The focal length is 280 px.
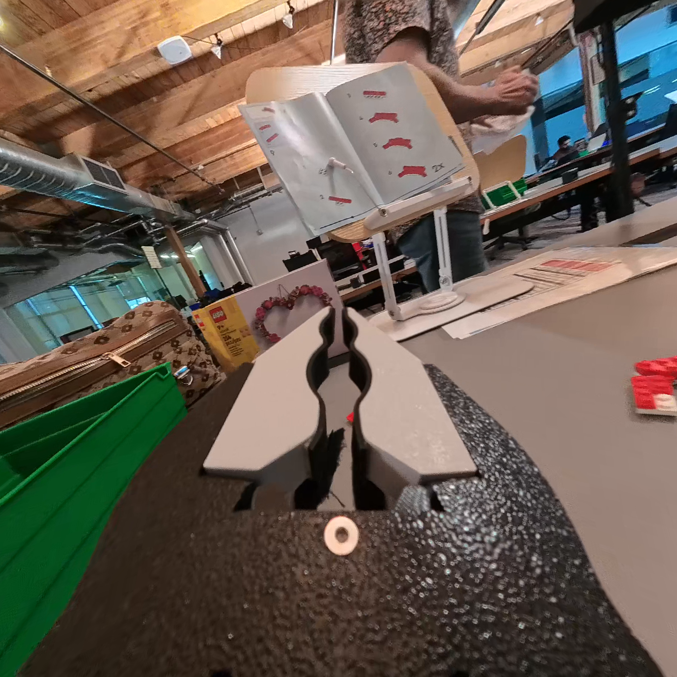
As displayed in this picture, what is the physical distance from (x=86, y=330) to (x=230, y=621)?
406.5cm

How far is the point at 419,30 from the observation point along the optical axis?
697 mm

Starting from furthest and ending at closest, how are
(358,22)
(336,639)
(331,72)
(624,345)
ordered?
(358,22) → (331,72) → (624,345) → (336,639)

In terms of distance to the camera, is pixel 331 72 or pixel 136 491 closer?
pixel 136 491

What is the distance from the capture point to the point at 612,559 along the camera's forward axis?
11.5cm

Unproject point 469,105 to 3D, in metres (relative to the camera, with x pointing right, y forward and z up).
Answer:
(0.343, 0.741, 0.607)

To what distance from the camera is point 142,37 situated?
2.497 meters

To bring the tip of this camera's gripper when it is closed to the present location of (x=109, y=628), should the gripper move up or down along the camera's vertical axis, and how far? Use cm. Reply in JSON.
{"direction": "down", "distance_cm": 5.6}

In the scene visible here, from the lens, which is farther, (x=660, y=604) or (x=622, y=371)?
(x=622, y=371)

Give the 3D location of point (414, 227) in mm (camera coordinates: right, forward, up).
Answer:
(247, 919, 360)

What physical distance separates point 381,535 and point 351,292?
1.608 m

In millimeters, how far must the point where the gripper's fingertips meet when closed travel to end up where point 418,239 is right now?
882

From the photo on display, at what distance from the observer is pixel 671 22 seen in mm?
4479

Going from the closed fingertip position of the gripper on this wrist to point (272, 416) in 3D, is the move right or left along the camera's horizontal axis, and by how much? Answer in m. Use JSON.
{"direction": "left", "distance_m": 0.018}

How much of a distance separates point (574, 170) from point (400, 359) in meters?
2.181

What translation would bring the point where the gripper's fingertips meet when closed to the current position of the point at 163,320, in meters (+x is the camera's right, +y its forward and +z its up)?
(-0.300, 0.333, 0.015)

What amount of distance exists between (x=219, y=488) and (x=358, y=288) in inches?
62.94

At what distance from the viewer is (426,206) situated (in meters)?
0.402

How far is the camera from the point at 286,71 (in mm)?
355

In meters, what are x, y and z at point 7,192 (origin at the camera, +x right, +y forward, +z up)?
(-4.303, 3.694, 1.896)

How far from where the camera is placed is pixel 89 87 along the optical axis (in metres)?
2.658

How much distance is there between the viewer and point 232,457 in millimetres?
66

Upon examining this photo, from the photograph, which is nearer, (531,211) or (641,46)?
(531,211)

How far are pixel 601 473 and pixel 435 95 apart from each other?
58.3 centimetres

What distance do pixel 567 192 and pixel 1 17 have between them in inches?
169.97

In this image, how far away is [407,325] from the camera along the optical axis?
1.416 ft

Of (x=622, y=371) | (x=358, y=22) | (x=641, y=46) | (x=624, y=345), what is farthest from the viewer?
(x=641, y=46)
